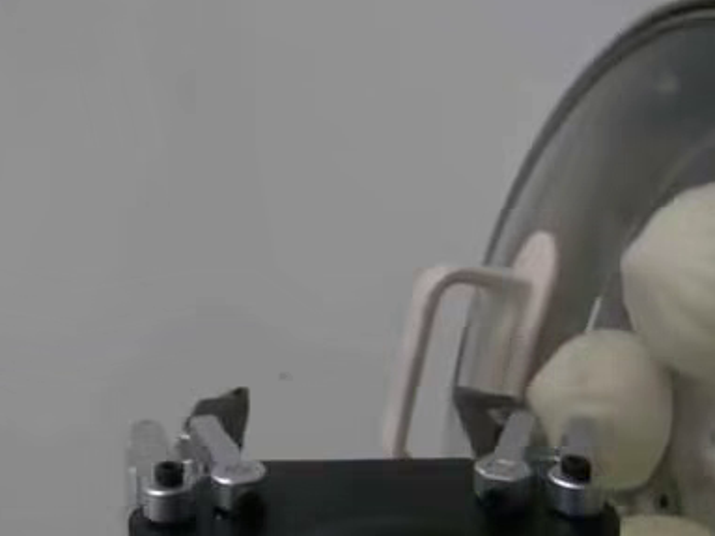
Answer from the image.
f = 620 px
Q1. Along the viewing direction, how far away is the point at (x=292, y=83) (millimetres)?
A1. 540

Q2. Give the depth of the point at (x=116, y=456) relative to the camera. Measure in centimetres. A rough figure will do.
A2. 52

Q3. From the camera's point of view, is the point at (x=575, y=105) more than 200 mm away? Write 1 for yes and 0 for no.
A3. 1

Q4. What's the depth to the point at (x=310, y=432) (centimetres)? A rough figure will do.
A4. 54

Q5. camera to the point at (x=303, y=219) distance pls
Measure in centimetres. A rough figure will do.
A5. 54

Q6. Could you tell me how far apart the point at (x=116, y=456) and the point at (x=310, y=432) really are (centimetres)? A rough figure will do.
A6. 17

